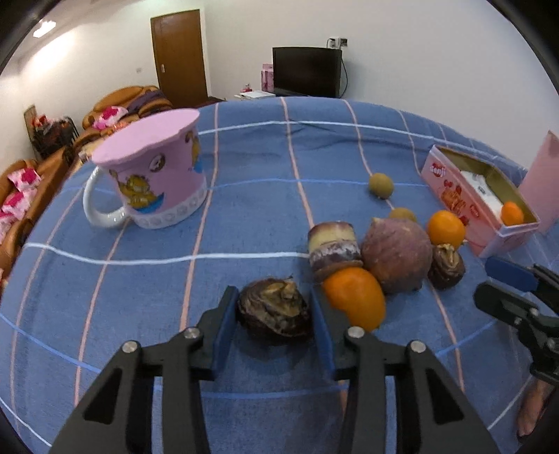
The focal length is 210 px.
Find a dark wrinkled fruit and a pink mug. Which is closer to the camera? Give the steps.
Dark wrinkled fruit: at (272, 309), depth ≈ 9.9 cm
Pink mug: at (152, 158), depth ≈ 12.5 cm
Depths: 9.9 < 12.5
Answer: dark wrinkled fruit
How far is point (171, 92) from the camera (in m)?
2.856
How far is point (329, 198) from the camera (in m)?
0.194
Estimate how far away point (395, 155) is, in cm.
24.0
